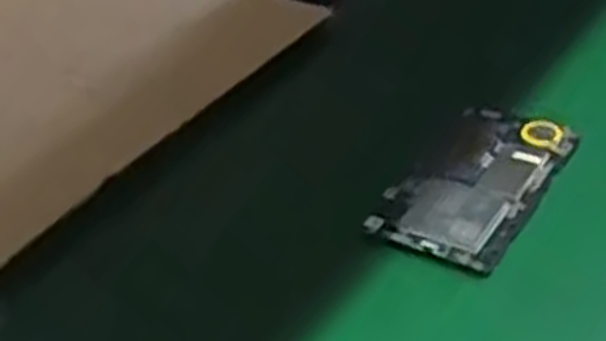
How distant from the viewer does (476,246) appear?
51.4 centimetres

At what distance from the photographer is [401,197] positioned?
0.553 meters

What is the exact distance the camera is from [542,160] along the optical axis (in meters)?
0.570

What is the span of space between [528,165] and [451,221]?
0.222 ft

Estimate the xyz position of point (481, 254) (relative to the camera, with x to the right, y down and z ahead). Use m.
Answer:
(0.082, 0.038, 0.511)

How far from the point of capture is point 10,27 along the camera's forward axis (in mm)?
733

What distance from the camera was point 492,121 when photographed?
0.604m

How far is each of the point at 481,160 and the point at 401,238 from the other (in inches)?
2.95

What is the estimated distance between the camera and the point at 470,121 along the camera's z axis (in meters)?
0.611

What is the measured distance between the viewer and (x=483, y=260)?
0.511m

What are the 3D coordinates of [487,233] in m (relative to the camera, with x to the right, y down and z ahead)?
(0.086, 0.029, 0.520)

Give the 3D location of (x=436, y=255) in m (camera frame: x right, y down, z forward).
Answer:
(0.062, 0.039, 0.517)

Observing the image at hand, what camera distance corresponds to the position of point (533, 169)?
0.566 meters

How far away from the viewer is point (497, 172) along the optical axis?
1.860 ft
